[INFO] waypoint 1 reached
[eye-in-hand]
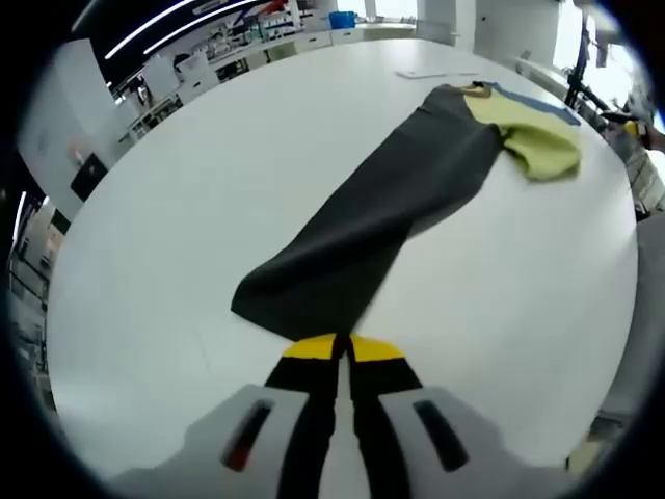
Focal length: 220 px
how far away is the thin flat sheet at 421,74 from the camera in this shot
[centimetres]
34.8
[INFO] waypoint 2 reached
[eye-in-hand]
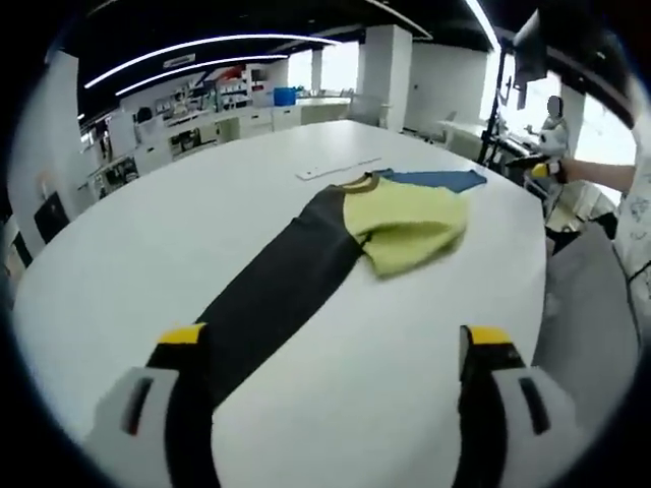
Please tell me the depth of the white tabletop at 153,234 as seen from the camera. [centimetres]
33.1
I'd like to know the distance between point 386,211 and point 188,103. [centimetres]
663.2
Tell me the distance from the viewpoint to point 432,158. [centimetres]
71.2
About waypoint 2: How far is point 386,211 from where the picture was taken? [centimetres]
39.2
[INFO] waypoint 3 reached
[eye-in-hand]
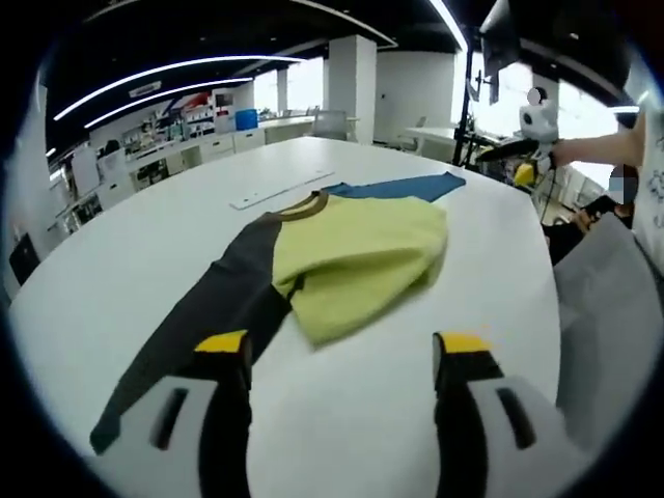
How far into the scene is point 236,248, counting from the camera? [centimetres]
28.9
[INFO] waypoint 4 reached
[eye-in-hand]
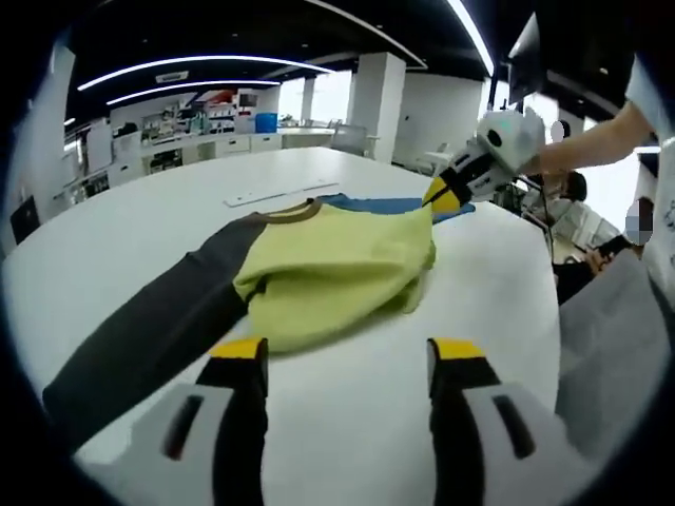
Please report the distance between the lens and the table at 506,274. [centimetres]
30.2
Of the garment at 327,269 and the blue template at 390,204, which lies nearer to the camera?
garment
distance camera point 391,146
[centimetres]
437.8
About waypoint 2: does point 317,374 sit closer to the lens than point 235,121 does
yes
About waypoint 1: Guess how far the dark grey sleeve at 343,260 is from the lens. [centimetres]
15.4
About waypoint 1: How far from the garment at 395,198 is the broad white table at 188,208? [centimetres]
23.5
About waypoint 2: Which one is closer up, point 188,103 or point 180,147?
point 180,147
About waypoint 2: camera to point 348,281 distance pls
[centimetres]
28.2
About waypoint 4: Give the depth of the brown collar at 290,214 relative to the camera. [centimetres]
36.6
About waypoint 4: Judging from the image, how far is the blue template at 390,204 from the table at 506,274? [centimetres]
28.4
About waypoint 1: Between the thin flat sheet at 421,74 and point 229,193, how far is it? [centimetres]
45.6
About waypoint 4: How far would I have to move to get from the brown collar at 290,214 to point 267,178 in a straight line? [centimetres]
25.9
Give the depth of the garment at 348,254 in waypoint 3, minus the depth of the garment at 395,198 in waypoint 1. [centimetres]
5.6
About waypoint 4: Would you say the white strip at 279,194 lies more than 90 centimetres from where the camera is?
no
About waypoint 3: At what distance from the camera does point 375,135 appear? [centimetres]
486.3
